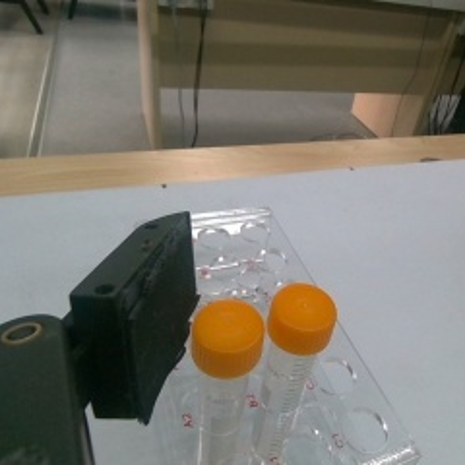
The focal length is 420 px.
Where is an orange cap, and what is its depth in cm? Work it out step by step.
Location: (227, 324)
Endpoints: (227, 301), (227, 378)
Span in the image = 378 - 301 = 77 px
Actual span ≈ 2.2 cm
Distance = focal length × actual span / span in the image = 420 × 2.2 / 77 = 12.0 cm
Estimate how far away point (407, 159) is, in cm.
54.5
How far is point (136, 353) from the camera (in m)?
0.069
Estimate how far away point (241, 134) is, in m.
1.972
